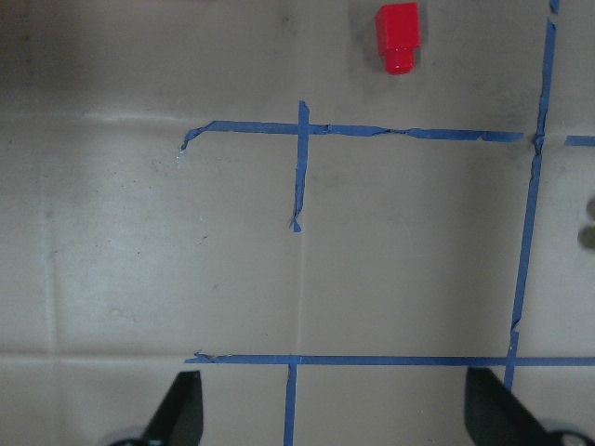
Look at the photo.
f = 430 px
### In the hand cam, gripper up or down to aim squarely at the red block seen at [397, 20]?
up

